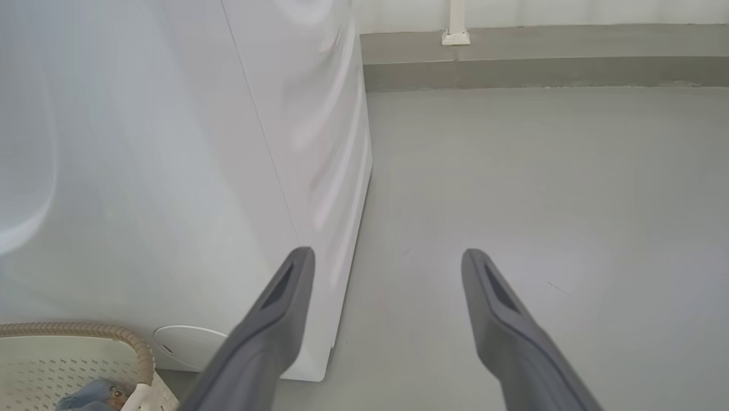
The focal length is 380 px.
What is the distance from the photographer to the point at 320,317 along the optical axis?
1.248 ft

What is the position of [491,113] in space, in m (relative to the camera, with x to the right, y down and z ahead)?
(0.288, -0.208, 0.855)

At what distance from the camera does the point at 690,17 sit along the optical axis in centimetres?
99.3

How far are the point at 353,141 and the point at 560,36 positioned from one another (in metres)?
0.776

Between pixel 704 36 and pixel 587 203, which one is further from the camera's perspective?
pixel 704 36

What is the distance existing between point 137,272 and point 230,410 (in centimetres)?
28.2

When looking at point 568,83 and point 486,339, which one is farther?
point 568,83

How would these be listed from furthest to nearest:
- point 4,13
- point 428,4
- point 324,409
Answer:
point 428,4
point 324,409
point 4,13

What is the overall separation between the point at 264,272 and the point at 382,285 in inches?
10.80

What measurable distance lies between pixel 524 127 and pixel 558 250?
0.357m

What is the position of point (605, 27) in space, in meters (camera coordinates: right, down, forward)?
(0.656, -0.485, 1.011)

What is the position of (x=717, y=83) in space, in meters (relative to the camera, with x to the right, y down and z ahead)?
(0.832, -0.290, 0.842)

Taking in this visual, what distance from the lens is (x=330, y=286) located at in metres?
0.421

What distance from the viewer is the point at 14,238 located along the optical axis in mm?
296

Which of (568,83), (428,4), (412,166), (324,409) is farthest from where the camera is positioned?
(428,4)

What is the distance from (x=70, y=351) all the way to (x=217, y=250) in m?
0.245

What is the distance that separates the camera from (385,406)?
1.302 ft

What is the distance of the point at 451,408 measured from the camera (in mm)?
387

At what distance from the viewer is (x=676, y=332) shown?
0.418 m

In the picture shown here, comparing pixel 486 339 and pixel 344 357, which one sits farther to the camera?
pixel 344 357

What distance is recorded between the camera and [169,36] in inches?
6.73

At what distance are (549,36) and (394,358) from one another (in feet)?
3.173

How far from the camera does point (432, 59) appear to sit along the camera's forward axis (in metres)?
0.947
